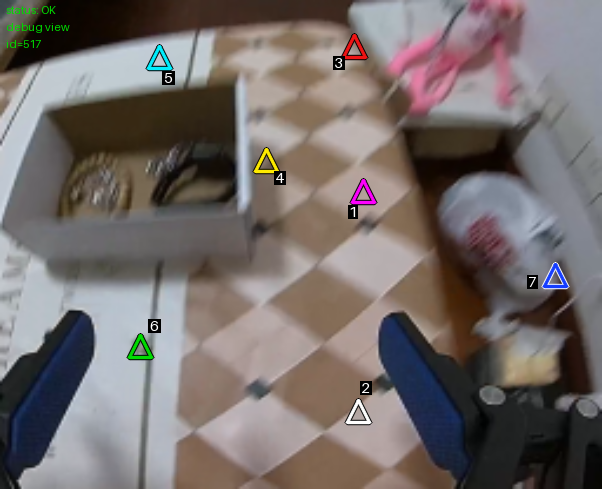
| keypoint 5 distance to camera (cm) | 39 |
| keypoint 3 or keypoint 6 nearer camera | keypoint 6 |
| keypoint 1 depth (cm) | 31 |
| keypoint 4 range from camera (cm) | 32 |
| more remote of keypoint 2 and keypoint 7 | keypoint 7 |
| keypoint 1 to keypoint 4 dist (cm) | 9 |
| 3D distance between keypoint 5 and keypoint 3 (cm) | 23 |
